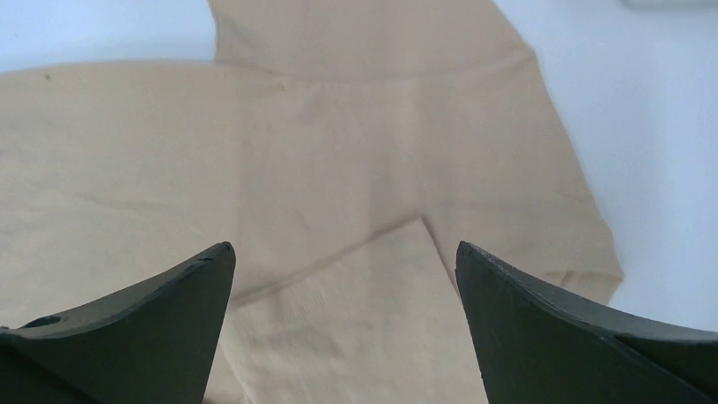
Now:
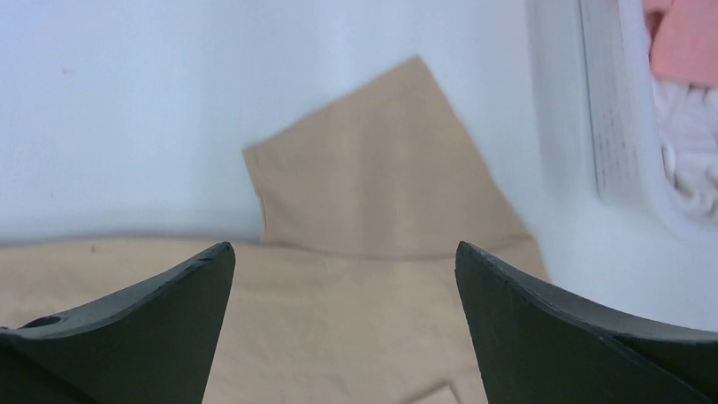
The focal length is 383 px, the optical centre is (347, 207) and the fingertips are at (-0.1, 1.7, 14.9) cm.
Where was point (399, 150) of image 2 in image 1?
out of view
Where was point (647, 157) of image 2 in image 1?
out of view
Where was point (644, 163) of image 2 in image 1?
out of view
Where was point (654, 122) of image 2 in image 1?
out of view
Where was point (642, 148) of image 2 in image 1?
out of view
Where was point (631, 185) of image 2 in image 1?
out of view
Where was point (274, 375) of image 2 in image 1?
[230, 208]
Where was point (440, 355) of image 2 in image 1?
[414, 186]
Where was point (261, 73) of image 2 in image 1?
out of view
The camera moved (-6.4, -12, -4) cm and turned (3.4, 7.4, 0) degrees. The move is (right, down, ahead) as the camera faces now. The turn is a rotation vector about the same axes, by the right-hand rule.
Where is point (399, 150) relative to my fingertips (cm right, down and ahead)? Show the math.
In image 1: out of view, so can't triangulate
Estimated depth ≈ 33.6 cm
Right of the camera = (x − centre x) × depth / focal length = (399 − 347) × 33.6 / 383 = 4.6 cm
Down from the camera = (y − centre y) × depth / focal length = (150 − 207) × 33.6 / 383 = -5.0 cm
Offset = (right, down, depth) − fingertips = (4.6, -5.0, 33.6) − (-0.1, 1.7, 14.9) = (4.7, -6.7, 18.7) cm
Would the fingertips close on that exact spot? no
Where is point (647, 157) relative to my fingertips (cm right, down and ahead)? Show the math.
In image 1: out of view, so can't triangulate
Estimated depth ≈ 23.3 cm
Right of the camera ≈ 18.5 cm
Down from the camera ≈ -3.1 cm
Offset = (right, down, depth) − fingertips = (18.5, -3.1, 23.3) − (-0.1, 1.7, 14.9) = (18.6, -4.8, 8.4) cm
Would the fingertips close on that exact spot? no
